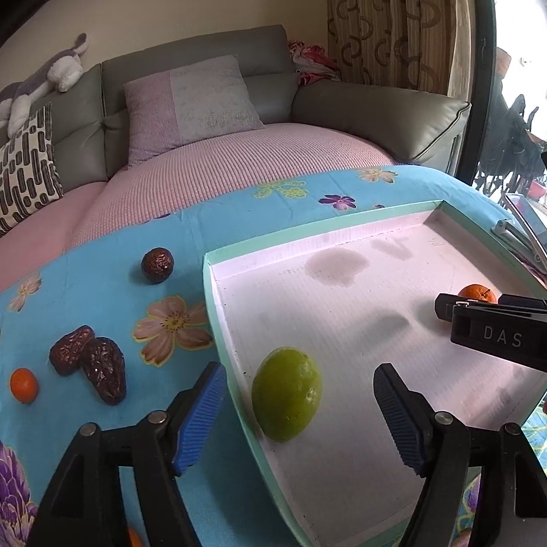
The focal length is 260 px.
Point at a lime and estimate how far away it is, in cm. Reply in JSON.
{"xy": [286, 394], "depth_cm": 12.4}
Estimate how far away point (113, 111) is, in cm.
57.6
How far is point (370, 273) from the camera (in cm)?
22.7
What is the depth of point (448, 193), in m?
0.354
